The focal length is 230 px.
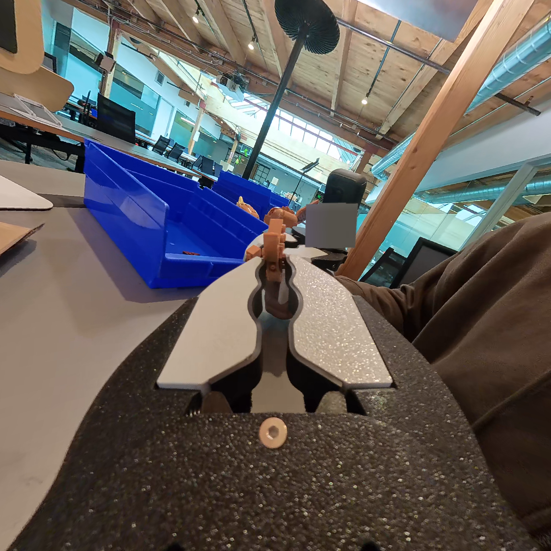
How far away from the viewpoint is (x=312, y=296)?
9.5 centimetres

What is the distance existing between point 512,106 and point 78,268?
4730mm

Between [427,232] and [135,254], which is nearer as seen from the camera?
[135,254]

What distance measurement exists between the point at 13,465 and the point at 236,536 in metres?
0.140

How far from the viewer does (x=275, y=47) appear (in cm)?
399.3

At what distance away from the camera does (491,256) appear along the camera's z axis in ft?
0.987

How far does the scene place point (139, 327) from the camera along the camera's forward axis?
211 millimetres

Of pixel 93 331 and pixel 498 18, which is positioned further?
pixel 498 18

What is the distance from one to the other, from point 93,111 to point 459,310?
562.8 centimetres

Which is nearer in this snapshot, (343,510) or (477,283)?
(343,510)

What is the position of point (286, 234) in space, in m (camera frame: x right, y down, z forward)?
(0.014, -0.050, 0.277)

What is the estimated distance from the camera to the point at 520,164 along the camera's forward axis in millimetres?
2446

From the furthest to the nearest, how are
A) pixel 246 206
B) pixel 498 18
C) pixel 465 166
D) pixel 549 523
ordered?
pixel 465 166
pixel 498 18
pixel 246 206
pixel 549 523

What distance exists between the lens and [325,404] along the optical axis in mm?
58

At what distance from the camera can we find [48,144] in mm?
1459

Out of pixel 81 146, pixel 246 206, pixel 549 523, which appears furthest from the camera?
pixel 81 146

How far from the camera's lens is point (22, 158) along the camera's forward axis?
8.704 feet

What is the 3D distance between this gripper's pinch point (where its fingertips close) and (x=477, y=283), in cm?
27.9

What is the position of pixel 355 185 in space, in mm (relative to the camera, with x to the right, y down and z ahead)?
(89, -101, 257)

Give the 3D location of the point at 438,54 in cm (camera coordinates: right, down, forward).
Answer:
(187.7, -255.2, 266.4)

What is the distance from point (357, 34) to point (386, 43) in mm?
1035

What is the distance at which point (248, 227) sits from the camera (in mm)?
438

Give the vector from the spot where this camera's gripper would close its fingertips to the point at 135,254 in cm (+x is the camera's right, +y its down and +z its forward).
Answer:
(-17.0, -1.6, 13.8)

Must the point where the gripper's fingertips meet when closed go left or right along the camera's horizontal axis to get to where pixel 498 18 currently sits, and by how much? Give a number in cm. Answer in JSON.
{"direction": "right", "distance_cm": 127.8}

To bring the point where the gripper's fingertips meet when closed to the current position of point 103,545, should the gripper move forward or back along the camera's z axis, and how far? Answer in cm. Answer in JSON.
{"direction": "back", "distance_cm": 10.8}

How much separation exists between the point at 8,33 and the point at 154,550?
55.3cm

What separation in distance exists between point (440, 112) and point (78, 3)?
25.532ft
